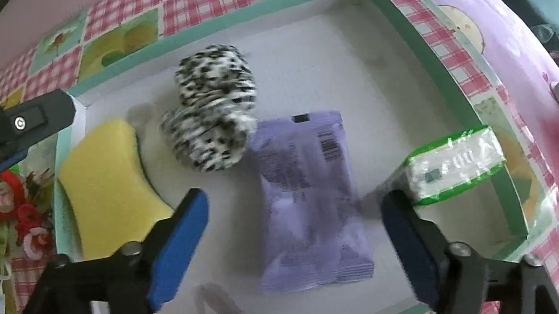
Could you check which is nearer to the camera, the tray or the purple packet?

The purple packet.

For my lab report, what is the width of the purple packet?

49 millimeters.

